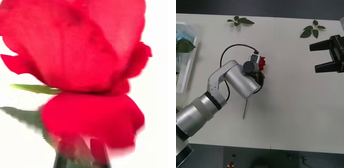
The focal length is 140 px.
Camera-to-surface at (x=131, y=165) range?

The depth is 12.5 centimetres.

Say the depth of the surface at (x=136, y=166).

Roughly 12.5 centimetres.

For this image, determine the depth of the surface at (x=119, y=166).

12.4 centimetres, roughly.

